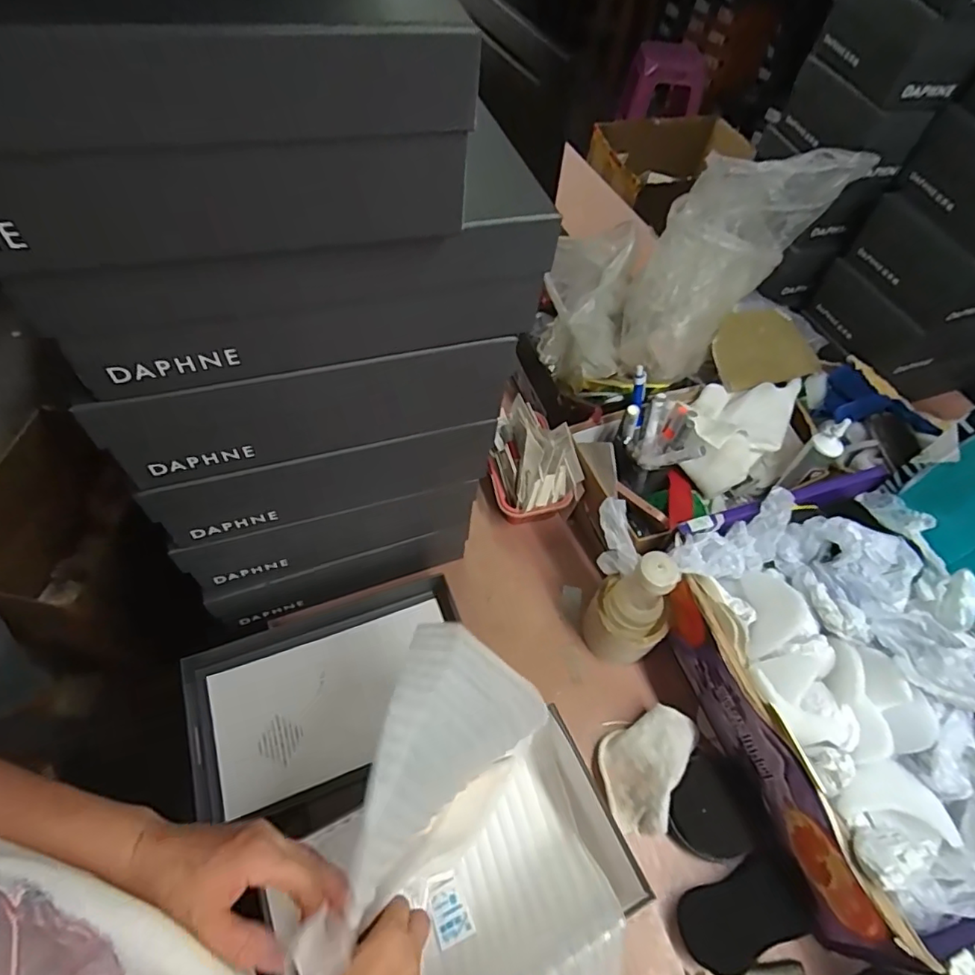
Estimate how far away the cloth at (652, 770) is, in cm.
59.0
